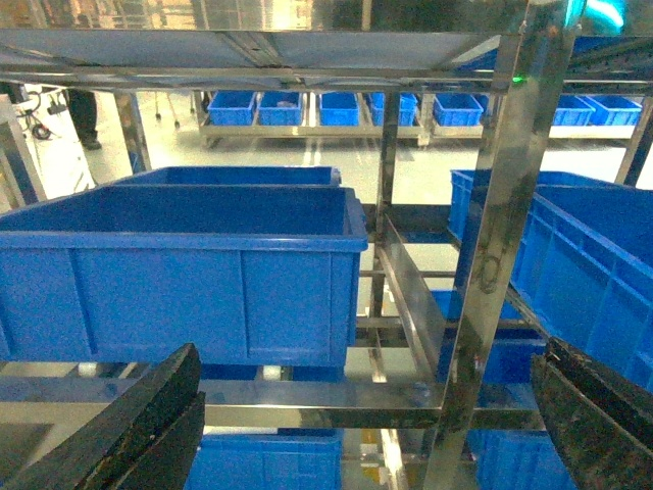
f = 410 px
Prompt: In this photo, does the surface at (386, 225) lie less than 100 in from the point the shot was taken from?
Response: yep

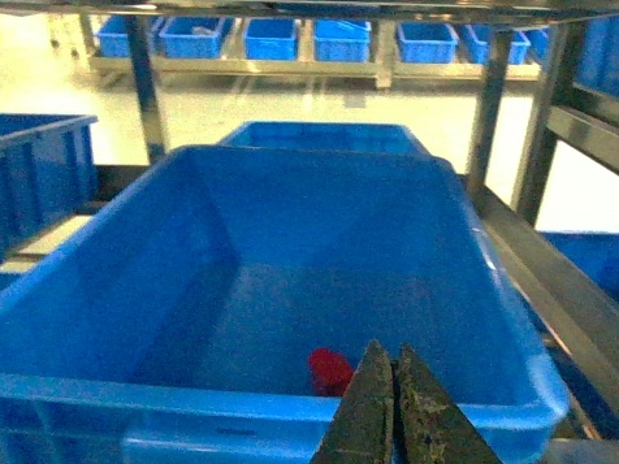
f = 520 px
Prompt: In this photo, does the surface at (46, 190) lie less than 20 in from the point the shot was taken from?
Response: nope

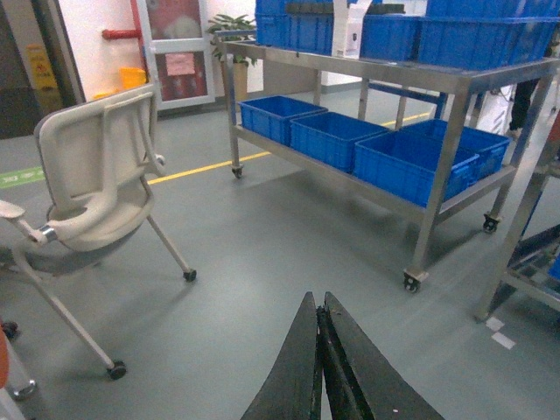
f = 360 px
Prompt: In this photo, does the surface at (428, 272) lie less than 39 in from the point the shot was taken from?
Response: nope

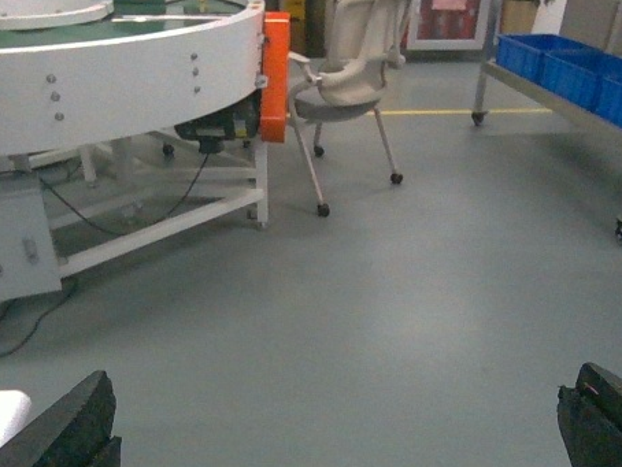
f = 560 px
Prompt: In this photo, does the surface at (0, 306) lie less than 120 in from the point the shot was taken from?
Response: yep

